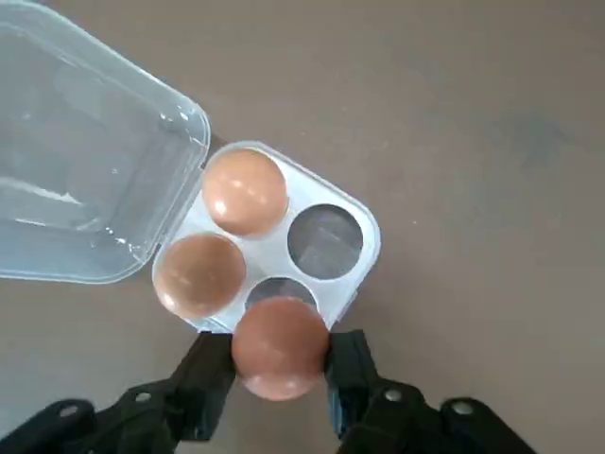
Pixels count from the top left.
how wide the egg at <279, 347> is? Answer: About 3.3 centimetres, judging by the image.
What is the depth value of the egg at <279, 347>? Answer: About 12.0 centimetres from the camera.
